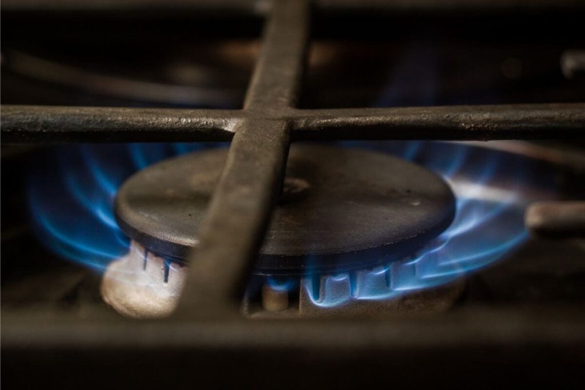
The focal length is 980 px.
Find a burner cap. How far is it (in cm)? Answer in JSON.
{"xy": [305, 212], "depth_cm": 18.9}
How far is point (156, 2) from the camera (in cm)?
24.5
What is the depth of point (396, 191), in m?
0.201
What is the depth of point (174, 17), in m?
0.246
